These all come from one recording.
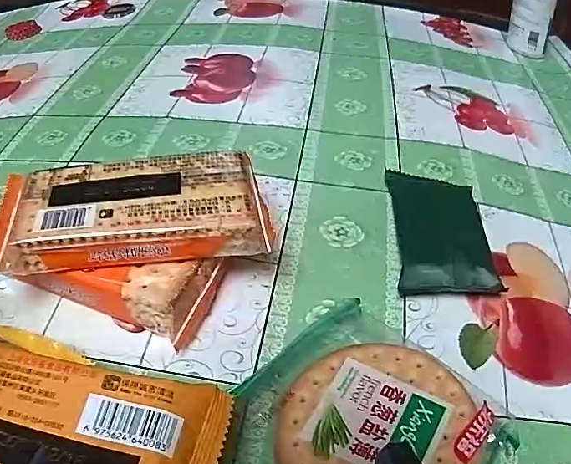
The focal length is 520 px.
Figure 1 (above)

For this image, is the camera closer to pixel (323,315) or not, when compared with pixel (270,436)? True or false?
false
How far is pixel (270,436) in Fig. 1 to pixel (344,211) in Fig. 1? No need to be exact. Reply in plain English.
approx 13 cm
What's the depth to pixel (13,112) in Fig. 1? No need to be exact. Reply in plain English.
Its depth is about 36 cm.
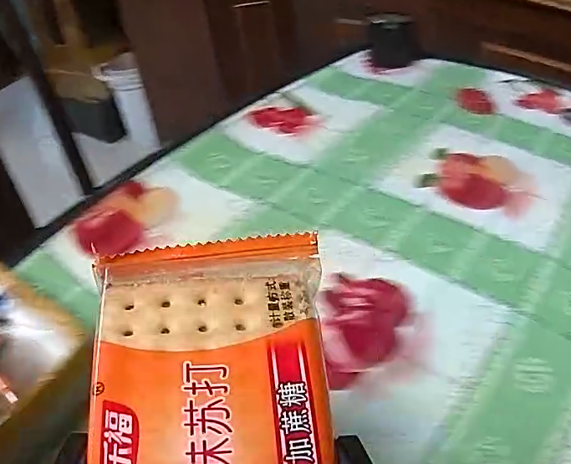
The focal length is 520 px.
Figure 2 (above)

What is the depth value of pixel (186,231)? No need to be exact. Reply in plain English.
37 cm, roughly.
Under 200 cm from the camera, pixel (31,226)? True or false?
true
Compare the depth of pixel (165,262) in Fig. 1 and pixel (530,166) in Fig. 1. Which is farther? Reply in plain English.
Pixel (530,166) in Fig. 1 is more distant.
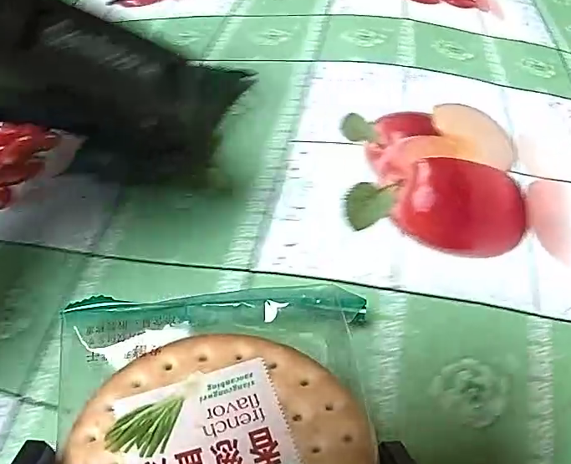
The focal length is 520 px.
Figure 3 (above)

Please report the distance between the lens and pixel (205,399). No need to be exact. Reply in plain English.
The camera is 11 cm from pixel (205,399).
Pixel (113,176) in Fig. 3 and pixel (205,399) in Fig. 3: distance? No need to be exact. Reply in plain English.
It comes to 12 cm.
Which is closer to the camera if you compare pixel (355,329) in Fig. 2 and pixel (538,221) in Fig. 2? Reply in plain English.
That's pixel (355,329) in Fig. 2.
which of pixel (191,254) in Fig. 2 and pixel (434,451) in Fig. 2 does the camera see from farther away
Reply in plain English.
Pixel (434,451) in Fig. 2 is more distant.
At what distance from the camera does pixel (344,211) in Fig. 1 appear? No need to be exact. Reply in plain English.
Maybe 27 cm.
